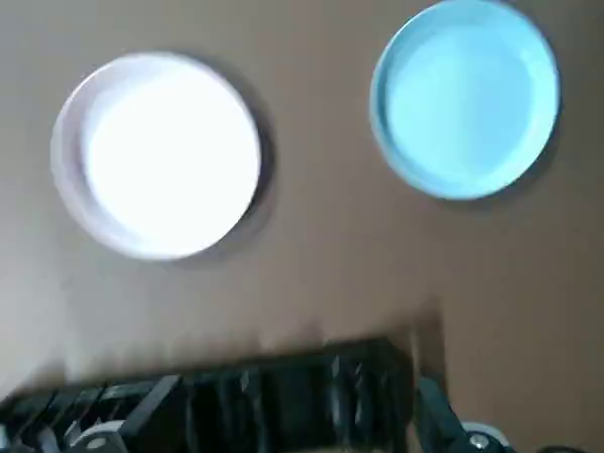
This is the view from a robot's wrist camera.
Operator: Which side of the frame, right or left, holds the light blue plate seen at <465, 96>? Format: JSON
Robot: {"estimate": "right"}
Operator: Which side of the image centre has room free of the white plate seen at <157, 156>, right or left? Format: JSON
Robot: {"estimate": "right"}
